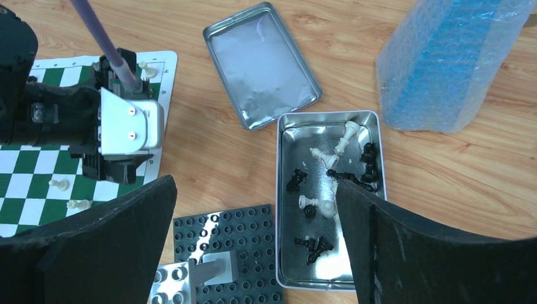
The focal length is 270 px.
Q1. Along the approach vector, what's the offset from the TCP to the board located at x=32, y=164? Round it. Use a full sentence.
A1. Looking down the gripper's axis, the fingertips are behind the board located at x=32, y=164 by 6 inches.

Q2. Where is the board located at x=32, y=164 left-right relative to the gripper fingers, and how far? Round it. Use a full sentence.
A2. To line the gripper up with the board located at x=32, y=164, it needs to move 14 inches left.

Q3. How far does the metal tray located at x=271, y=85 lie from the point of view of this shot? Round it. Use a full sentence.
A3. Looking through the camera, the metal tray located at x=271, y=85 is about 15 inches away.

